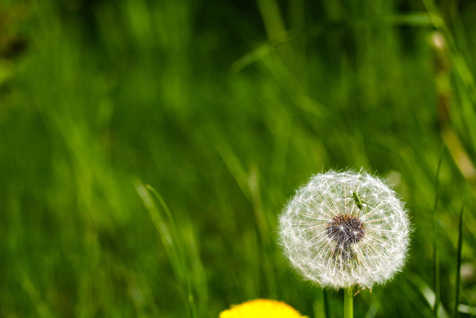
<question>What distance is the white dandelion seed near <345, 231> from the camera at? Round it.</question>
<answer>19 cm</answer>
<question>Give me the depth of the spot at <296, 246>. Round it.</question>
<answer>20 cm</answer>
<question>I want to know how far the dark center of seed head near <345, 230> is from the camera. Round it.</question>
<answer>19 cm</answer>
<question>Roughly how far is the spot at <360, 248> from the green insect near <353, 196> in the actual scene? Round it.</question>
<answer>2 cm</answer>
<question>From the viewpoint of this shot, is the green insect near <353, 196> under 40 cm away? (yes/no)</question>
<answer>yes</answer>
<question>Guess how far the spot at <356, 227> is from the lens. Round it.</question>
<answer>19 cm</answer>
<question>For this image, determine the depth of the spot at <360, 248>. Round it.</question>
<answer>19 cm</answer>
